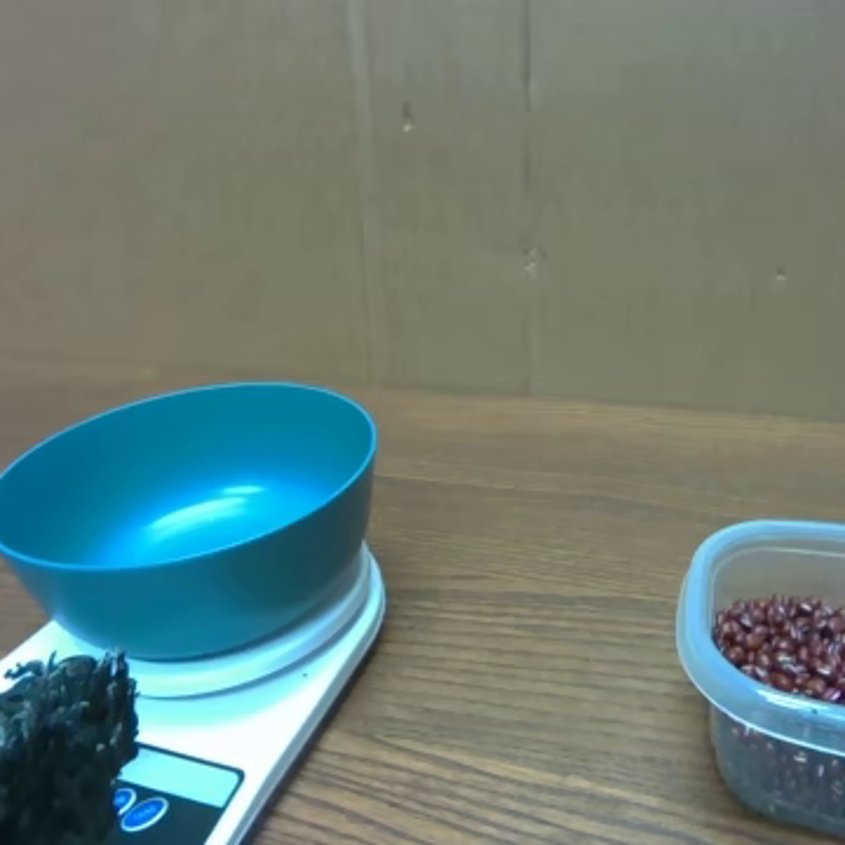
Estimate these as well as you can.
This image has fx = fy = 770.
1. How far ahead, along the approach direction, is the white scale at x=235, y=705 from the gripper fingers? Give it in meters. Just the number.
0.162
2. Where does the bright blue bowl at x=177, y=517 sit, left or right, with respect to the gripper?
left
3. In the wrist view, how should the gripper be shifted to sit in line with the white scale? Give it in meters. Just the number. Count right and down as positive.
-0.113, 0.166
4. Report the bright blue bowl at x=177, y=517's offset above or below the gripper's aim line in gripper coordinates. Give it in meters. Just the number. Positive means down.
0.143
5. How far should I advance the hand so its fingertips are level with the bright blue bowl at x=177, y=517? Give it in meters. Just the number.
0.271
